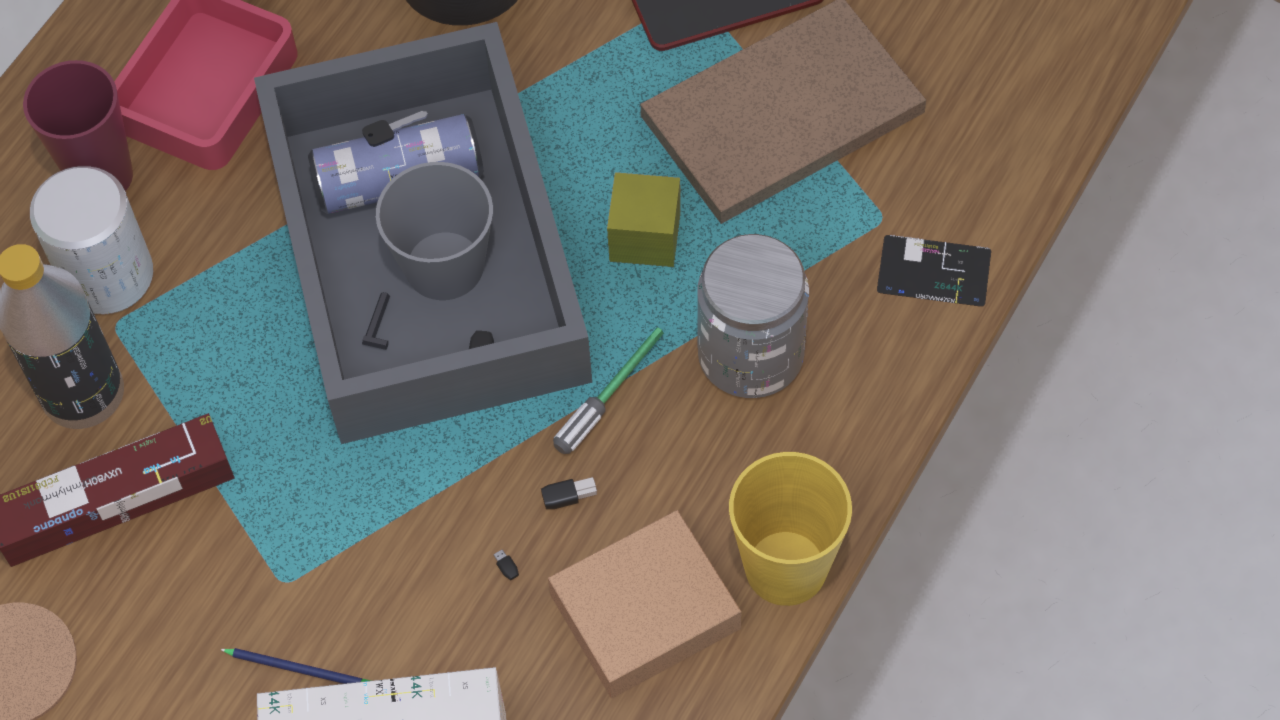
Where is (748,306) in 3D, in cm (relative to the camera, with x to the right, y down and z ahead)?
(8.0, -3.9, 179.8)

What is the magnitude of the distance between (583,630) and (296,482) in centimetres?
26.4

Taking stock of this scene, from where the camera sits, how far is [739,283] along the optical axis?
180.7 centimetres

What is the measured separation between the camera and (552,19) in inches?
81.50

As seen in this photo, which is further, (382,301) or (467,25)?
(467,25)

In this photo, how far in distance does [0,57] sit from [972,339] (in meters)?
1.469

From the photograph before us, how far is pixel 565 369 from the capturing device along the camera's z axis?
187.7cm

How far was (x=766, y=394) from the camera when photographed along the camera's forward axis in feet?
6.199

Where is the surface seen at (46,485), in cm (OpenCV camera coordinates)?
(-44.5, 9.4, 183.7)

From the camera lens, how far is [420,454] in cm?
188.2

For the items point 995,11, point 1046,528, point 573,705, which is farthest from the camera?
point 1046,528

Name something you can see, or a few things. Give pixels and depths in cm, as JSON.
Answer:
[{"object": "box", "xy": [644, 603], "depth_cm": 178.3}, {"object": "plug", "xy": [506, 565], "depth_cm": 183.1}]

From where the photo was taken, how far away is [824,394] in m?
1.898

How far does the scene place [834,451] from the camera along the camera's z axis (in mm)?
1875

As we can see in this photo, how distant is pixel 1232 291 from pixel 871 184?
882mm

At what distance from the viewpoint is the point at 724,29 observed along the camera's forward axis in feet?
6.735

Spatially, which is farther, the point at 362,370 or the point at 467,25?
the point at 467,25

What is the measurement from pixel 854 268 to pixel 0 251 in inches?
27.05
